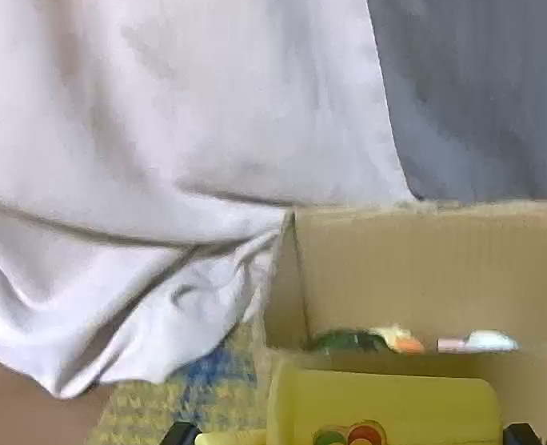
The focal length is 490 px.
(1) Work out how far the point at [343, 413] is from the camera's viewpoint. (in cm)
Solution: 10.3 cm
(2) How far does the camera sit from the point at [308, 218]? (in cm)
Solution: 32.2 cm
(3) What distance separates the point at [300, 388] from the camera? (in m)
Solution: 0.108 m
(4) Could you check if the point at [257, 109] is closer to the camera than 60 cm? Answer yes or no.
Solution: yes
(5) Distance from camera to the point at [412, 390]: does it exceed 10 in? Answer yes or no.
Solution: no
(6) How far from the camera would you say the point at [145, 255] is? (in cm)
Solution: 42.8 cm
